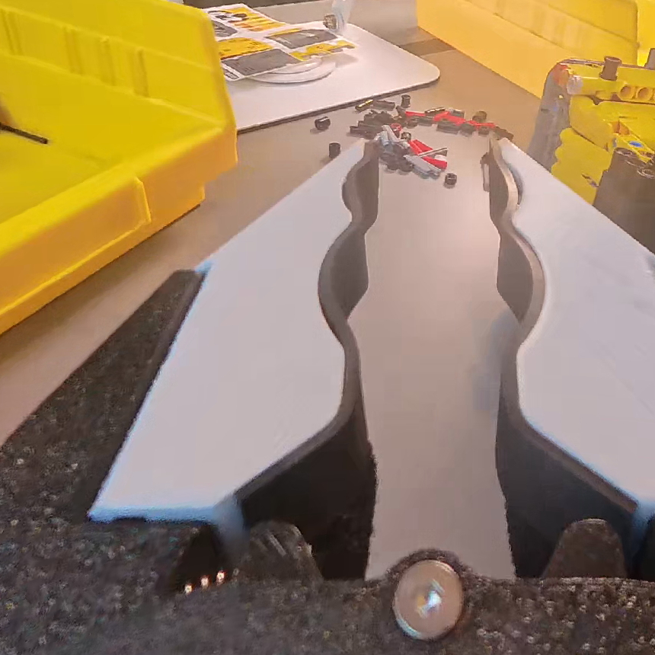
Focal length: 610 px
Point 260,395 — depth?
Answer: 80 millimetres
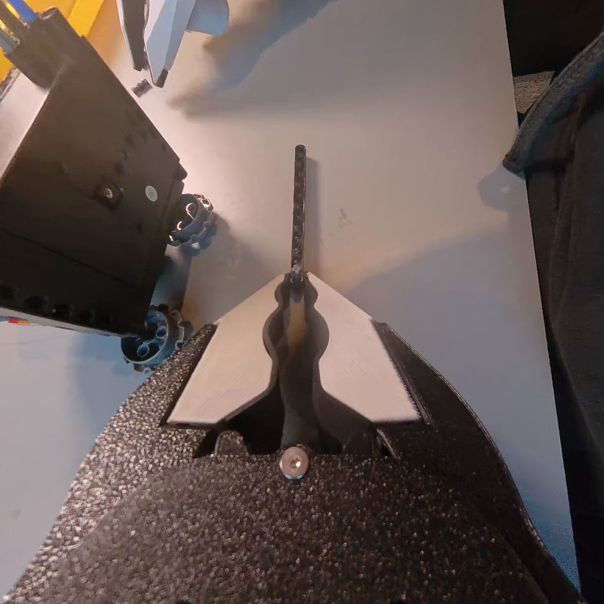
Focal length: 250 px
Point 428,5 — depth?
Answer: 193 millimetres
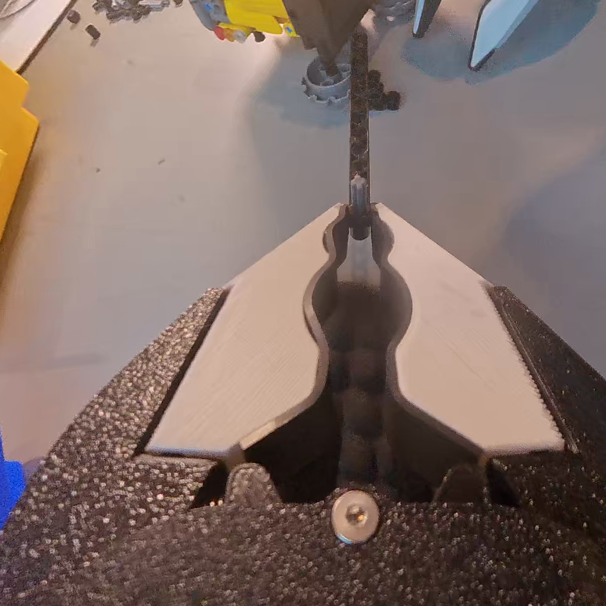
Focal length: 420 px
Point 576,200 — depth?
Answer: 171 millimetres
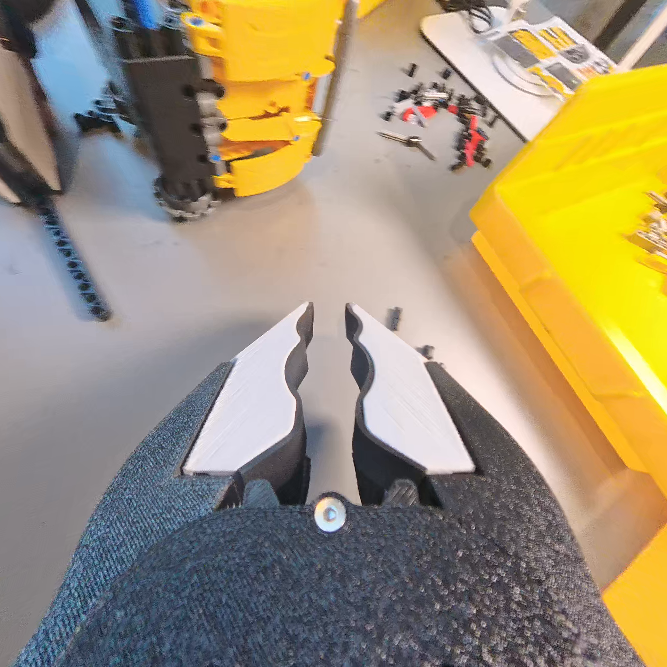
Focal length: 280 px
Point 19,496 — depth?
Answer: 125 millimetres
